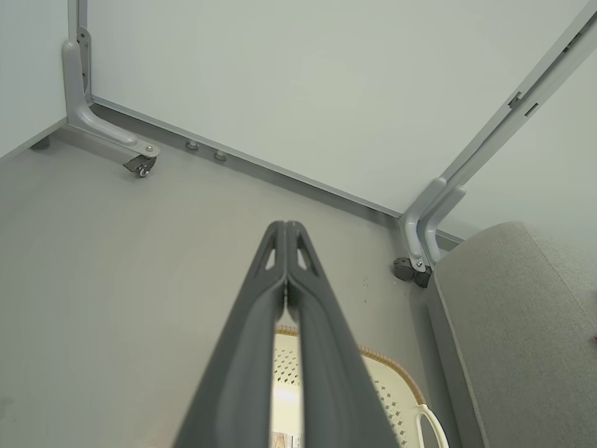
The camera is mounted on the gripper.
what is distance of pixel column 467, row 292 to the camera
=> 63.8 cm
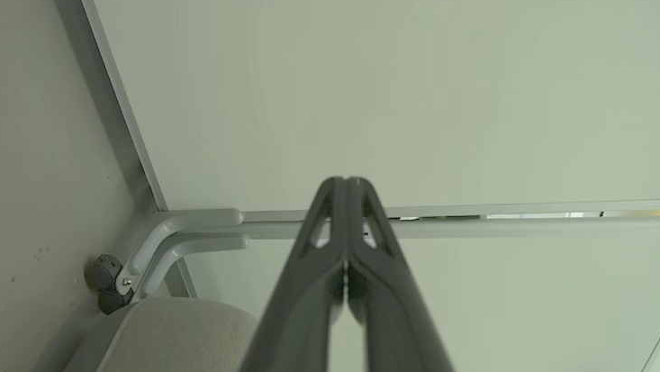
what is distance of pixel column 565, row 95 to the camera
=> 73.2 cm
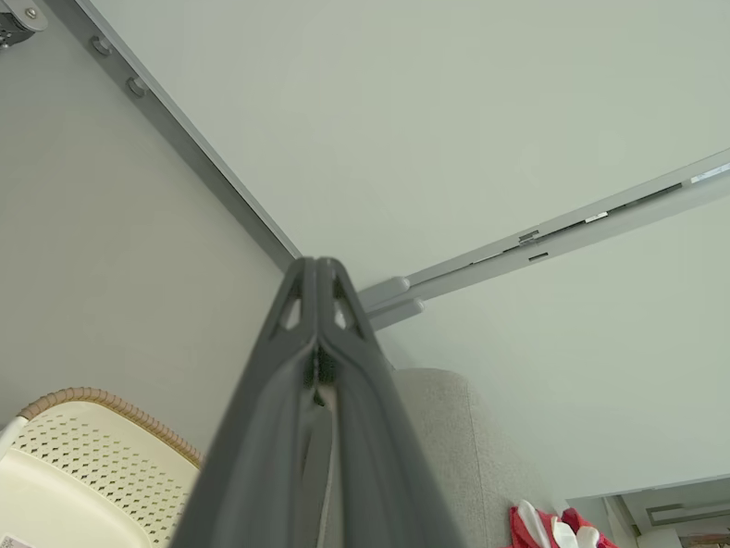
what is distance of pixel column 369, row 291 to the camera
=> 97.4 cm
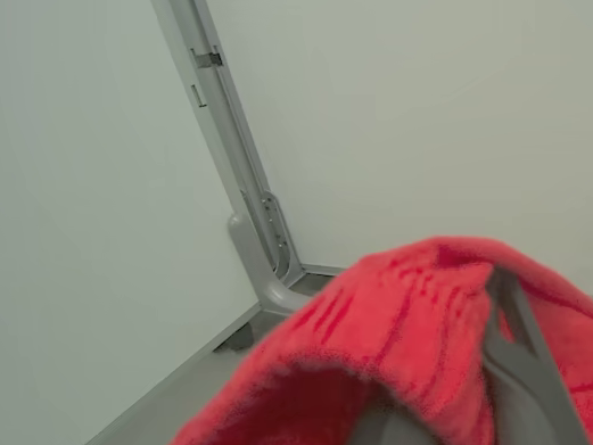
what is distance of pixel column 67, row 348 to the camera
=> 83.5 cm
